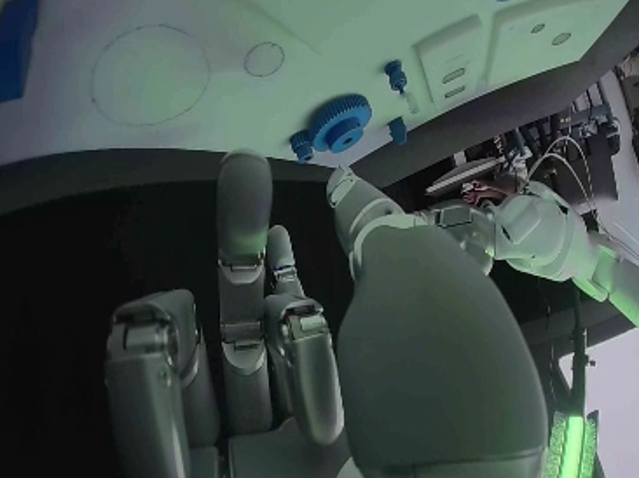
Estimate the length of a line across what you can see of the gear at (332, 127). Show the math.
True size ≈ 5.8 cm
Opposite edges: (311, 138), (371, 109)
Size in pixels = √((371 − 311)² + (138 − 109)²) = 67 px
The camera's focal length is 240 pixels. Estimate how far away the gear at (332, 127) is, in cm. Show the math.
Distance from the camera = focal length × true size ÷ size in pixels = 240 × 5.8 ÷ 67 = 20.8 cm
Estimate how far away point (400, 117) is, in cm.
26.0
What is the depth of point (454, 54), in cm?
15.0
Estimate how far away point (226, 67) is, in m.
0.10
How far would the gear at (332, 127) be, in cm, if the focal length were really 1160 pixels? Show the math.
Distance from the camera = focal length × true size ÷ size in pixels = 1160 × 5.8 ÷ 67 = 100.4 cm
